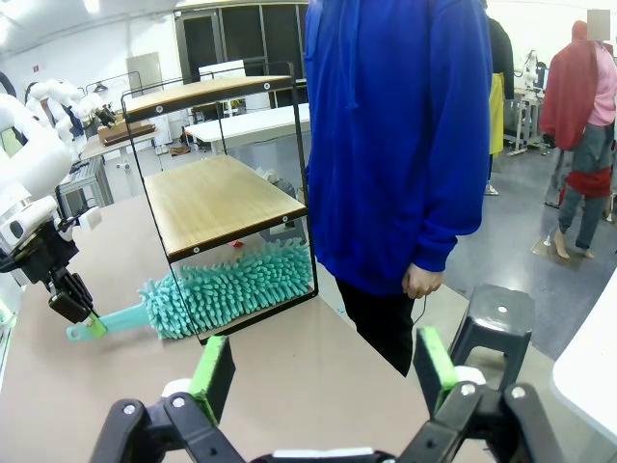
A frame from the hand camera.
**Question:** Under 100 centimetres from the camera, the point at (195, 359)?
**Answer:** yes

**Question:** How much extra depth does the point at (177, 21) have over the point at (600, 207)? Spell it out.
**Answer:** three hundred eighty-one centimetres

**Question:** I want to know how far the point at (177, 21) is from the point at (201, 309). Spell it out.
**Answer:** six hundred eighty-seven centimetres

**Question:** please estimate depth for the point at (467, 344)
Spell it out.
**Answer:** one hundred seven centimetres

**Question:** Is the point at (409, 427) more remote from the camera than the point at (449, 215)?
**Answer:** no

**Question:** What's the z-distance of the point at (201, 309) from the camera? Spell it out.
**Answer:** fifty-one centimetres

